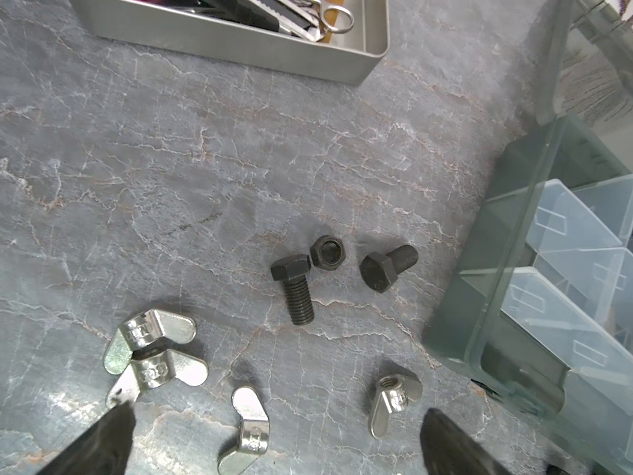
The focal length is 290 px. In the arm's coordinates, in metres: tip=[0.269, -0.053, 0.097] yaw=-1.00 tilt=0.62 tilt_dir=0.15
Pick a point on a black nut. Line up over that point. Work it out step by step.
Black nut: pixel (328, 254)
Going straight down, the gripper lands at: (231, 354)
Offset right in the picture ≈ 0.065 m
Offset up in the picture ≈ 0.060 m
Picture right, in the arm's axes = (cos(yaw), sin(yaw)) = (cos(-1.00), sin(-1.00)) = (0.540, -0.841)
Picture up, in the arm's axes = (-sin(yaw), cos(yaw)) = (0.841, 0.540)
Move = offset right × picture right + offset up × picture up = 0.065 × (0.540, -0.841) + 0.060 × (0.841, 0.540) = (0.086, -0.022) m
Goal = tip + move = (0.269, -0.053) + (0.086, -0.022) = (0.355, -0.075) m
Length of the move = √(0.086² + (-0.022)²) = 0.089 m
Lined up before the move (within 0.02 m)? 0.089 ≥ 0.02, so no
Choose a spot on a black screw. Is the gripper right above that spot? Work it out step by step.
Black screw: pixel (287, 270)
Going straight down, the gripper lands at: (231, 354)
Offset right in the picture ≈ 0.029 m
Offset up in the picture ≈ 0.049 m
Picture right, in the arm's axes = (cos(yaw), sin(yaw)) = (cos(-1.00), sin(-1.00)) = (0.540, -0.841)
Picture up, in the arm's axes = (-sin(yaw), cos(yaw)) = (0.841, 0.540)
Move = offset right × picture right + offset up × picture up = 0.029 × (0.540, -0.841) + 0.049 × (0.841, 0.540) = (0.057, 0.002) m
Goal = tip + move = (0.269, -0.053) + (0.057, 0.002) = (0.326, -0.051) m
Length of the move = √(0.057² + 0.002²) = 0.057 m
Lined up (within 0.02 m)? 0.057 ≥ 0.02, so no
